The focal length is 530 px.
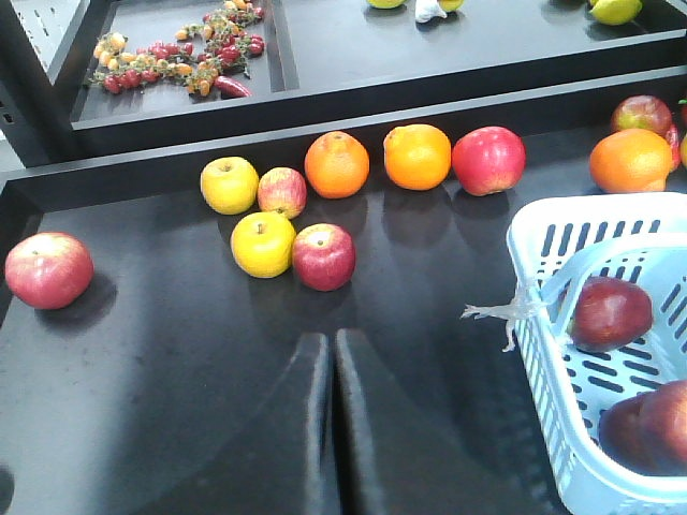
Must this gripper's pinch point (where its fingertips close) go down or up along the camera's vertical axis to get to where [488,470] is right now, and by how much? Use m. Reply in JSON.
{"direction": "down", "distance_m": 0.184}

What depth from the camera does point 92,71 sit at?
1.085 m

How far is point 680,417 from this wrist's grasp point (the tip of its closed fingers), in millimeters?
366

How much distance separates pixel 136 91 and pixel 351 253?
0.652m

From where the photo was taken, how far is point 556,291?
405mm

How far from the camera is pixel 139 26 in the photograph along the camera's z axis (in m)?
1.241

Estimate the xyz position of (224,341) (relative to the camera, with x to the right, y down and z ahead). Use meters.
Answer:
(-0.121, 0.123, 0.606)

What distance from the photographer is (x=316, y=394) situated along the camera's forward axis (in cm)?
8.8

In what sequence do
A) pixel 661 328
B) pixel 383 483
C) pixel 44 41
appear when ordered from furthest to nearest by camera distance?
pixel 44 41 > pixel 661 328 > pixel 383 483

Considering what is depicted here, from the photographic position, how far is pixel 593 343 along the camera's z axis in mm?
523

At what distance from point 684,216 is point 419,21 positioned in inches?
30.45

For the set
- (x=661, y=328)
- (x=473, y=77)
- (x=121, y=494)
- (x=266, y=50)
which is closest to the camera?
(x=121, y=494)

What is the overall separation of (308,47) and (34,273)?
28.22 inches

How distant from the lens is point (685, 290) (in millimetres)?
523

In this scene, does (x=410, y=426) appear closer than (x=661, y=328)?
Yes

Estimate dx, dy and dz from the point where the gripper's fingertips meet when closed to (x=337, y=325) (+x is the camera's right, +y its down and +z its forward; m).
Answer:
(0.008, 0.075, 0.487)

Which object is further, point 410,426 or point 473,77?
point 473,77

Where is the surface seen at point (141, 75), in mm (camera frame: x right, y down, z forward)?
(-369, -309, 1041)

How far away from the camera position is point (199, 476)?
66 millimetres

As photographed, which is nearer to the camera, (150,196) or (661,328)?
(661,328)

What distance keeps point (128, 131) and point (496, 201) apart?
56.9 cm

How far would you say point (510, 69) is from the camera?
2.827ft

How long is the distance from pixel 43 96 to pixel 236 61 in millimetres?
409

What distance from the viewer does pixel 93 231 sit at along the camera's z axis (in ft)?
2.489

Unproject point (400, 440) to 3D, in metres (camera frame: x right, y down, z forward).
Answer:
(0.010, 0.029, 0.074)

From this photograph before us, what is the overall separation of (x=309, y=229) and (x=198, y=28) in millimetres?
743

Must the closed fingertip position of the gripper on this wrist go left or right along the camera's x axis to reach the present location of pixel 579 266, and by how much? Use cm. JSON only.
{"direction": "right", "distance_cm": 17.0}
